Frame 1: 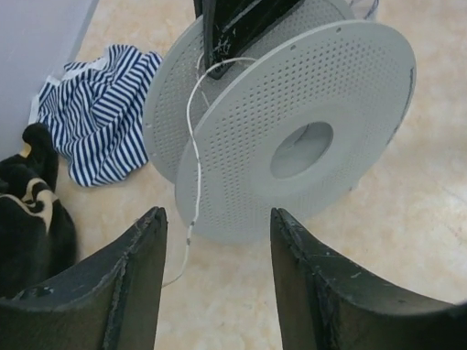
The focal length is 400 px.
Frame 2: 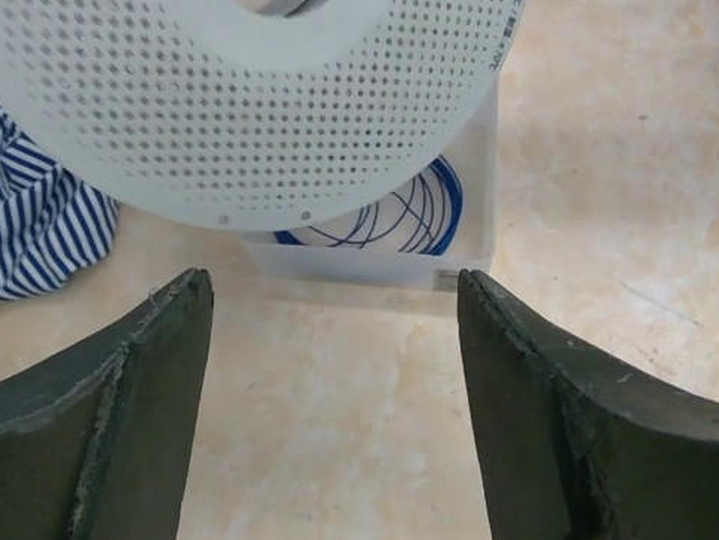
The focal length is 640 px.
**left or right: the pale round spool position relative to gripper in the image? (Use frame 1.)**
right

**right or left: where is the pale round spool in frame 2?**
left

